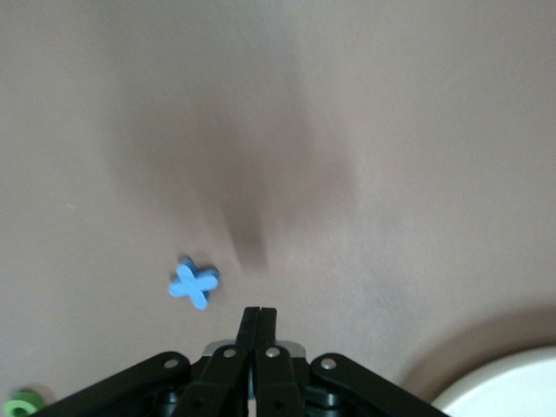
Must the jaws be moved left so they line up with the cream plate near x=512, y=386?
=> No.
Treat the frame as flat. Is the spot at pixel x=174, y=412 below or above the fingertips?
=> Below.
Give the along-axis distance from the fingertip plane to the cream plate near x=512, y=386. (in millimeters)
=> 31 mm.
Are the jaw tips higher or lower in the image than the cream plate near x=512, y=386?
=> Higher.
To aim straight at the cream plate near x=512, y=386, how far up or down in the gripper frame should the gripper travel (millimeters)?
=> 44 mm down.
